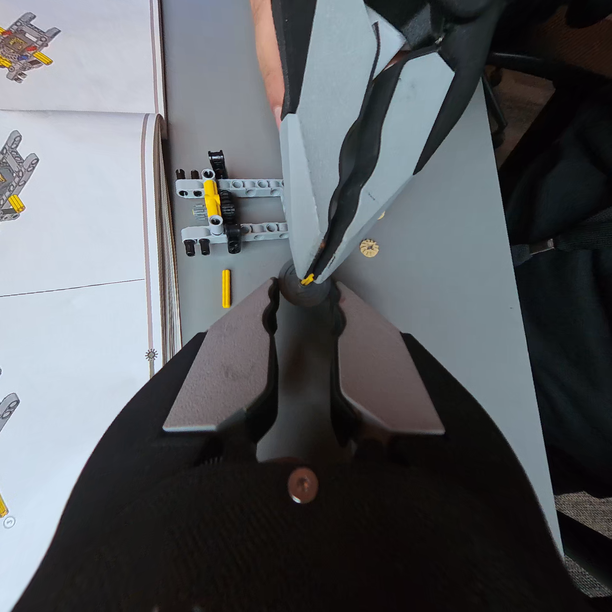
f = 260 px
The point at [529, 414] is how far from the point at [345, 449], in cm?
~12.0 centimeters
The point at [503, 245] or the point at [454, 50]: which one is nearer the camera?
the point at [454, 50]
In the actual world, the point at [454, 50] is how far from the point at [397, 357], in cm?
~12.4 centimeters
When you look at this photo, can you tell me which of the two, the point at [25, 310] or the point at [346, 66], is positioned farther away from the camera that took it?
the point at [25, 310]
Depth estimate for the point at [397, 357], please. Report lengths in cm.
~8.4 centimeters
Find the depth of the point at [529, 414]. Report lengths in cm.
~16.1 centimeters
